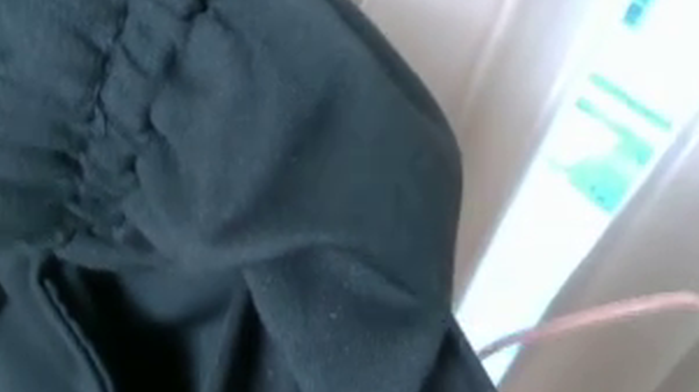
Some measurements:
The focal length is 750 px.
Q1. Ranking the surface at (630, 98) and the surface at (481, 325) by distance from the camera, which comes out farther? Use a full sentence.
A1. In this photo, of the surface at (630, 98) and the surface at (481, 325), the more distant one is the surface at (481, 325).

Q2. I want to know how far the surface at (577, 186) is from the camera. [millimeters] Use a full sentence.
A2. Judging by eye, the surface at (577, 186) is 682 millimetres from the camera.

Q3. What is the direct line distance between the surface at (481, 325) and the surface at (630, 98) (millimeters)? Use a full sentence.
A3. The real-world distance between the surface at (481, 325) and the surface at (630, 98) is approximately 300 millimetres.

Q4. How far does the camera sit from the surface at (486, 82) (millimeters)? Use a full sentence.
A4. The z-distance from the camera to the surface at (486, 82) is 731 millimetres.

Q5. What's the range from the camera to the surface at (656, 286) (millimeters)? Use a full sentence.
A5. The surface at (656, 286) sits 646 millimetres from the camera.

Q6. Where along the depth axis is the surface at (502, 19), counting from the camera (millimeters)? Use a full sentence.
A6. In this image, the depth of the surface at (502, 19) is roughly 695 millimetres.

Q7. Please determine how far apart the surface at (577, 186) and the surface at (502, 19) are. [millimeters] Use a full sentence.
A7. The straight-line distance between the surface at (577, 186) and the surface at (502, 19) is 163 millimetres.

